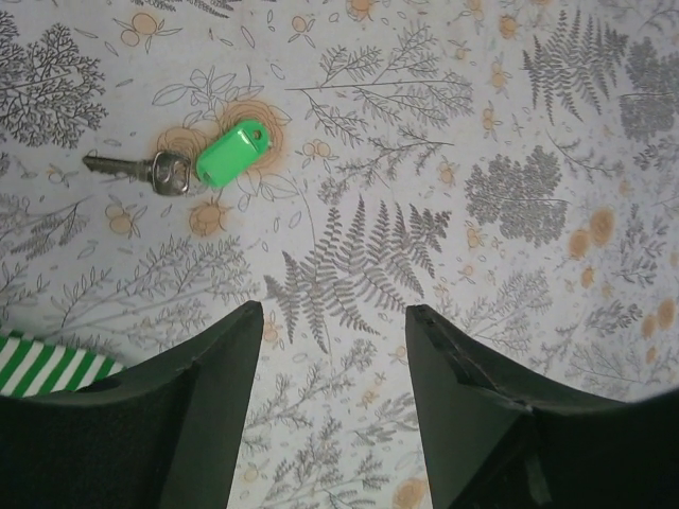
- Tell me how far into the scene the spot at pixel [457, 291] sits, measured from the camera. No need to be exact. Answer in a sentence.
- In camera coordinates, the spot at pixel [457, 291] has a depth of 13 inches.
- Quick check: how far is the spot at pixel [566, 25] from the spot at pixel [318, 58]? No need to be exact. Answer in a sentence.
- The spot at pixel [566, 25] and the spot at pixel [318, 58] sit about 10 inches from each other.
- does the spot at pixel [612, 192] sit further than 40 inches away from the lens
- No
- Check which of the spot at pixel [262, 97] and the spot at pixel [585, 157] is farther from the camera. Answer in a sentence.
- When the spot at pixel [262, 97] and the spot at pixel [585, 157] are compared by camera distance, the farther is the spot at pixel [585, 157].
- Is it the case that the spot at pixel [566, 25] lies farther from the camera than the spot at pixel [380, 275]?
- Yes
- Please compute the straight-line distance between the spot at pixel [262, 97] and the spot at pixel [380, 275]. No need to be exact. Answer in a sentence.
- The real-world distance between the spot at pixel [262, 97] and the spot at pixel [380, 275] is approximately 6 inches.
